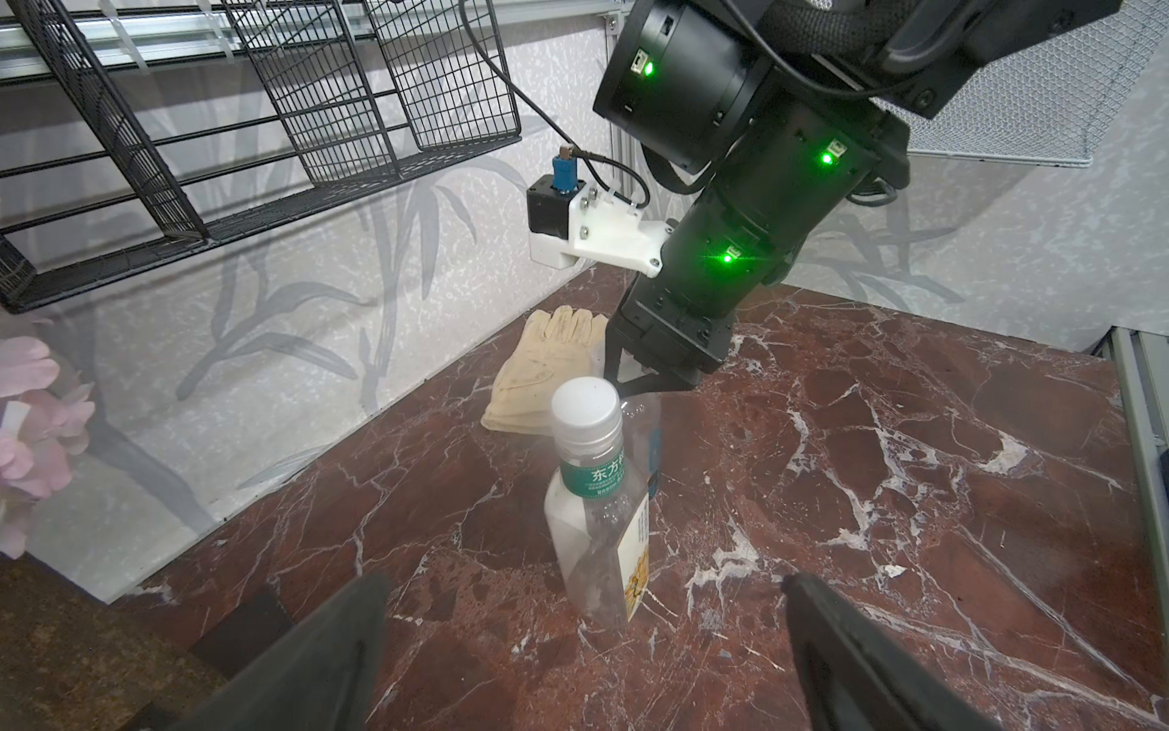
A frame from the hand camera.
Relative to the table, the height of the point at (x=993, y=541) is 0.0cm.
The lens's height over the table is 36.0cm.
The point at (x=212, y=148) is 30.9cm above the table.
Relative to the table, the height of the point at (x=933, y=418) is 0.0cm.
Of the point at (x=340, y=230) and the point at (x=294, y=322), the point at (x=294, y=322) is lower.
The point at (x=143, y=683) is 9.3cm above the table.
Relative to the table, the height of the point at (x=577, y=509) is 14.3cm.
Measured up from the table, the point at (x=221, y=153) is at 30.4cm.
